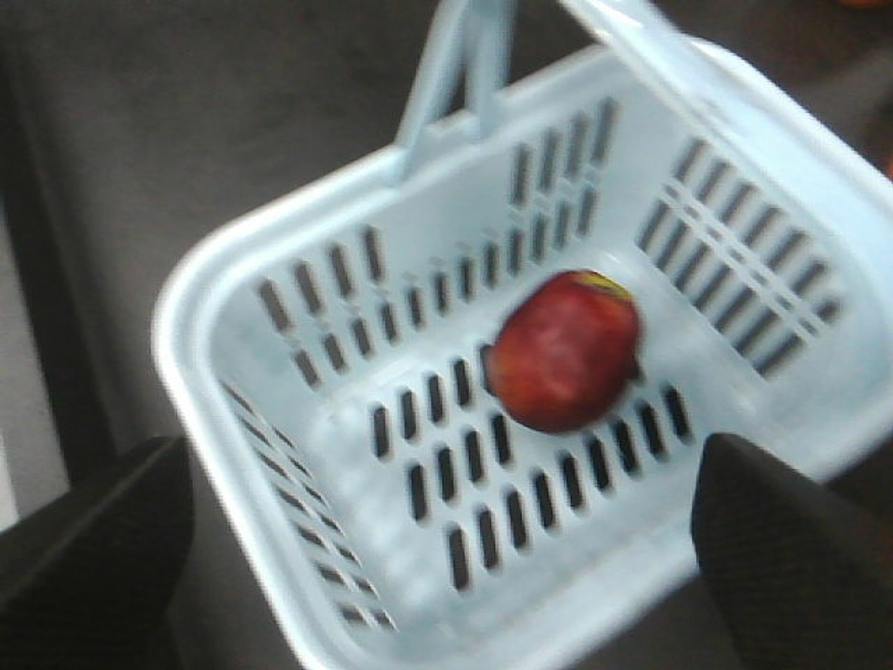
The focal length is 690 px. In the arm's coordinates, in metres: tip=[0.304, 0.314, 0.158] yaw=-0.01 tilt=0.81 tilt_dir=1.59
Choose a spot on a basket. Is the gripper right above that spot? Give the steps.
Basket: pixel (420, 531)
Going straight down, the gripper lands at: (445, 590)
Offset right in the image ≈ -0.014 m
Offset up in the image ≈ 0.029 m
Image right, in the arm's axes = (cos(yaw), sin(yaw)) = (cos(-0.01), sin(-0.01)) = (1.000, -0.010)
Image up, in the arm's axes = (-sin(yaw), cos(yaw)) = (0.010, 1.000)
Move = offset right × image right + offset up × image up = -0.014 × (1.000, -0.010) + 0.029 × (0.010, 1.000) = (-0.014, 0.029) m
Target = tip + move = (0.304, 0.314) + (-0.014, 0.029) = (0.290, 0.343) m
Length of the move = √((-0.014)² + 0.029²) = 0.032 m
Lined up (within 0.02 m)? 0.032 ≥ 0.02, so no
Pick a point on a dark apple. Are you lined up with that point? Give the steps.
Dark apple: pixel (563, 355)
Going straight down, the gripper lands at: (445, 590)
Offset right in the image ≈ 0.054 m
Offset up in the image ≈ 0.101 m
Image right, in the arm's axes = (cos(yaw), sin(yaw)) = (cos(-0.01), sin(-0.01)) = (1.000, -0.010)
Image up, in the arm's axes = (-sin(yaw), cos(yaw)) = (0.010, 1.000)
Move = offset right × image right + offset up × image up = 0.054 × (1.000, -0.010) + 0.101 × (0.010, 1.000) = (0.055, 0.100) m
Target = tip + move = (0.304, 0.314) + (0.055, 0.100) = (0.359, 0.414) m
Length of the move = √(0.055² + 0.100²) = 0.114 m
Lined up (within 0.02 m)? 0.114 ≥ 0.02, so no
